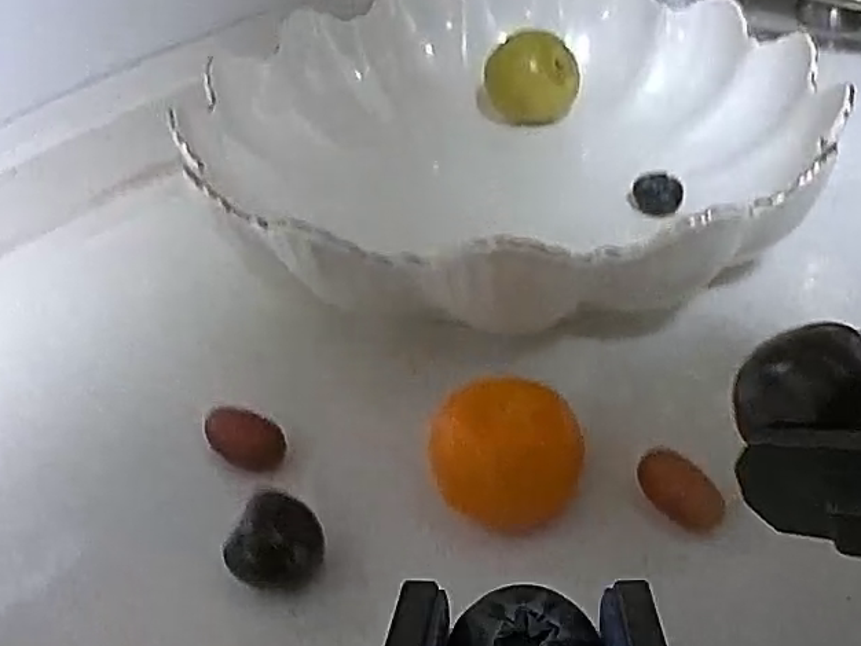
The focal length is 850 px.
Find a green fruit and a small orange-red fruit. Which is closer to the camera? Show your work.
Green fruit: pixel (528, 80), depth ≈ 39.7 cm
Small orange-red fruit: pixel (681, 489), depth ≈ 24.1 cm
Compare the depths: 24.1 < 39.7
Closer to the camera: small orange-red fruit
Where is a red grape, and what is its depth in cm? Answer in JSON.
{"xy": [245, 437], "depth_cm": 26.3}
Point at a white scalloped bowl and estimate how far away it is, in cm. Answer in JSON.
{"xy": [506, 270], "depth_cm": 23.9}
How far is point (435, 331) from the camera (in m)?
0.318
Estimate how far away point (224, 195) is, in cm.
29.5
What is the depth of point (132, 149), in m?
0.410
